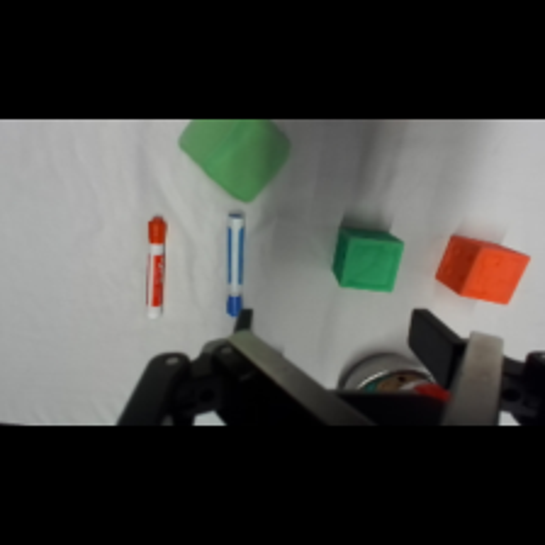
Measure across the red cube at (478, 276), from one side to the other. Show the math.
Real span ≈ 5.9 cm
Opposite edges: (470, 299), (490, 244)
Span in pixels = √((490 − 470)² + (299 − 244)²) = 59 px
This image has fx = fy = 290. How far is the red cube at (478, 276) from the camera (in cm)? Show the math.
Depth = focal length × real span / span in pixels = 290 × 5.9 / 59 = 29.0 cm
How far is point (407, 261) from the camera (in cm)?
35.0
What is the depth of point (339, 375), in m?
0.401
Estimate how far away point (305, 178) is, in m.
0.319
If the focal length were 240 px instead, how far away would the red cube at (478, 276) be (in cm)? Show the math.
Depth = focal length × real span / span in pixels = 240 × 5.9 / 59 = 24.0 cm
